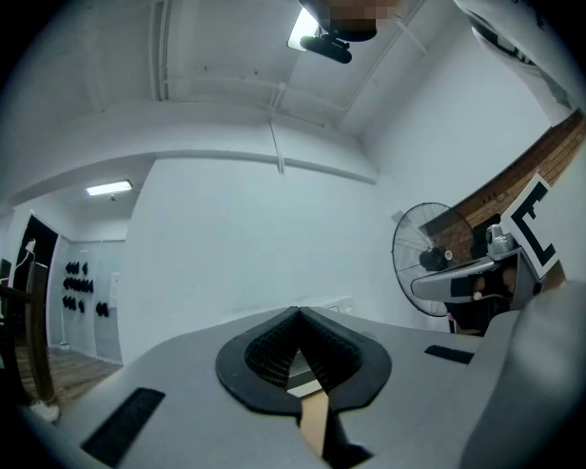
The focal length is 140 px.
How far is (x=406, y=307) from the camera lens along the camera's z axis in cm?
95.7

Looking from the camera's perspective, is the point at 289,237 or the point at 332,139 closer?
the point at 289,237

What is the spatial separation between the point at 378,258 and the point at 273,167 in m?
1.135

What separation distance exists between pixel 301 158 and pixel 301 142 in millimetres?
299

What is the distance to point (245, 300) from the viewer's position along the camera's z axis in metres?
0.658

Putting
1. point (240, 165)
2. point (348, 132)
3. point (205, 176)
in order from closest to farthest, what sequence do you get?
point (205, 176)
point (240, 165)
point (348, 132)

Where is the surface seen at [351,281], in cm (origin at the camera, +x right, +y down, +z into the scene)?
(39.4, 31.4, 90.0)

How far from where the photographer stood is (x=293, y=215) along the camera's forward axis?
97.0 cm

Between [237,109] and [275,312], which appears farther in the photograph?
[237,109]

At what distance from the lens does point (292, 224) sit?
93.8 cm

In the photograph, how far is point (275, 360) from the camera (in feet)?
0.246

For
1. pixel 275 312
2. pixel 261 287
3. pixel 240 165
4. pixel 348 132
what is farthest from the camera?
pixel 348 132

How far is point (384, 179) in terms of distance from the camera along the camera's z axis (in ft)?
5.123

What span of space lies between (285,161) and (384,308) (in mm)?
1416

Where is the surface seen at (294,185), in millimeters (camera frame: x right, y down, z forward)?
(11, -381, 1091)

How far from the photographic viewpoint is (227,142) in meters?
1.009

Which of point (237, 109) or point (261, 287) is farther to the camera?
point (237, 109)

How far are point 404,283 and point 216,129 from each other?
6.093 feet

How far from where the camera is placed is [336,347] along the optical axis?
0.218 feet

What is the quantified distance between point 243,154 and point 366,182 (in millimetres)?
1354

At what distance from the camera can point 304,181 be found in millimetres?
1156

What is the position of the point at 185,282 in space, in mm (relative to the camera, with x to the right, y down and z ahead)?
(-527, 233, 593)

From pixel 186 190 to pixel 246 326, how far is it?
1.017m
